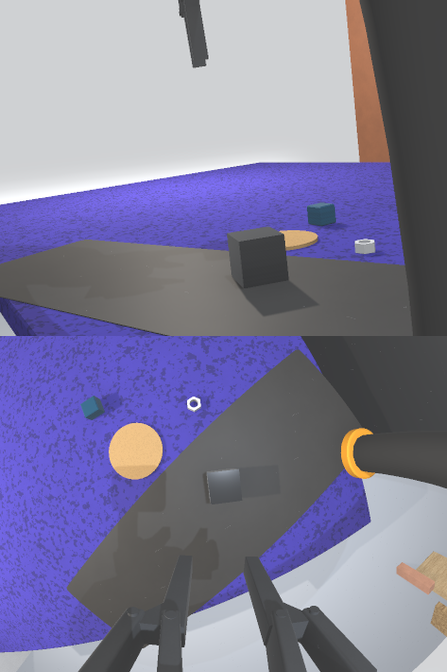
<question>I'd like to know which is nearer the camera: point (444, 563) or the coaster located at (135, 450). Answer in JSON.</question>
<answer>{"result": "coaster located at (135, 450)"}</answer>
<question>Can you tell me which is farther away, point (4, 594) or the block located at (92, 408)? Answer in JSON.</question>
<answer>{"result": "point (4, 594)"}</answer>
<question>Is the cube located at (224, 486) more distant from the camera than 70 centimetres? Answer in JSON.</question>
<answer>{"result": false}</answer>
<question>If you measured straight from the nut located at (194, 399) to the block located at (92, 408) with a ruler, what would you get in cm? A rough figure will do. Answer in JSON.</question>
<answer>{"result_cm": 15}</answer>
